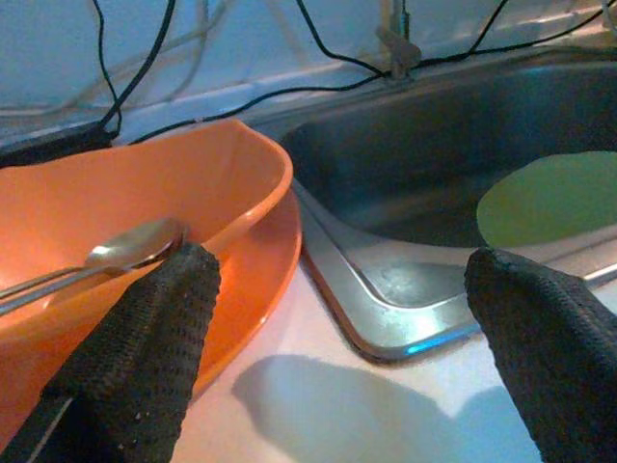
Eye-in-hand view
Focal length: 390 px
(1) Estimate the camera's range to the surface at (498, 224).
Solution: Approx. 429mm
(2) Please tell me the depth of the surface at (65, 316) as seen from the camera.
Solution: Approx. 100mm
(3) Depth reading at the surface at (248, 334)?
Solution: Approx. 161mm
